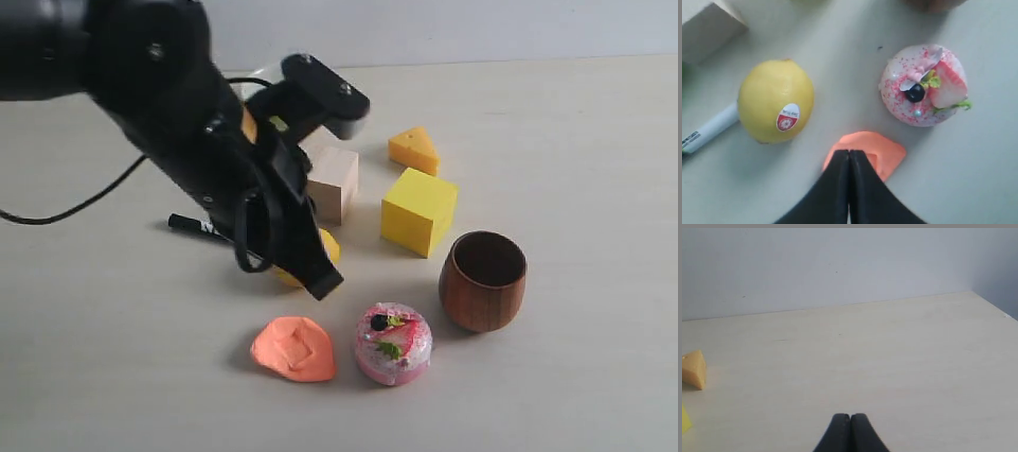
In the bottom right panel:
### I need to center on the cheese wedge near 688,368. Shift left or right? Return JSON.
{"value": "left"}

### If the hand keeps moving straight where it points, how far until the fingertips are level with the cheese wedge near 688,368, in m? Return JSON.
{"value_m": 0.28}

